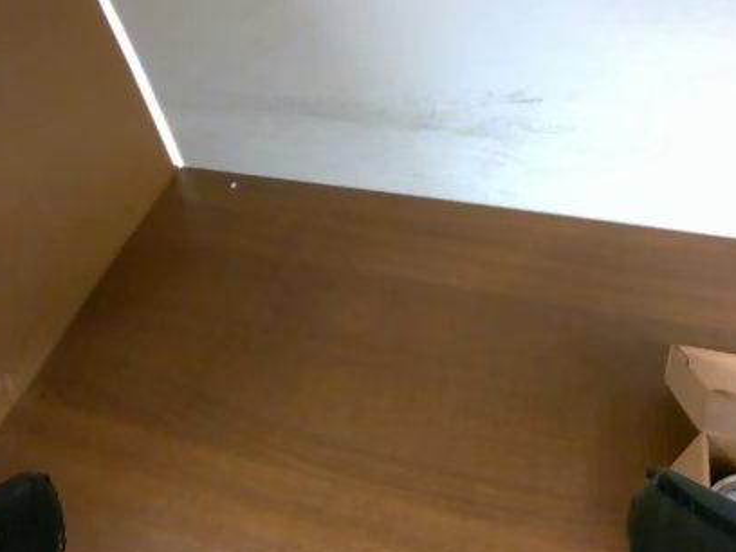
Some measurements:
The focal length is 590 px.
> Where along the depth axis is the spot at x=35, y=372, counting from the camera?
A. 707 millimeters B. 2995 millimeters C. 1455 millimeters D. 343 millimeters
A.
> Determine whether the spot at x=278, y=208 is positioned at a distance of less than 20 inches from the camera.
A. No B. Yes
A.
